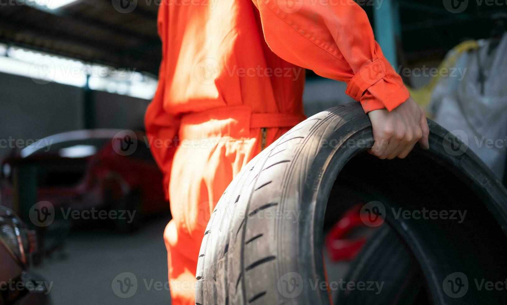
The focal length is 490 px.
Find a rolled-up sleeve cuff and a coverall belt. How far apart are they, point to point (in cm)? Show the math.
Rolled-up sleeve cuff: at (377, 87), depth ≈ 103.9 cm
Coverall belt: at (232, 122), depth ≈ 120.6 cm
Gap across the image ≈ 32.4 cm
Depth gap = 120.6 - 103.9 = 16.7 cm
Total distance = √(gap across the image² + depth gap²) = √(32.4² + 16.7²) = 36.5 cm
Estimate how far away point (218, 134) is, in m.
1.23
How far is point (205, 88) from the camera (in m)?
1.24
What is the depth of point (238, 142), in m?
1.20
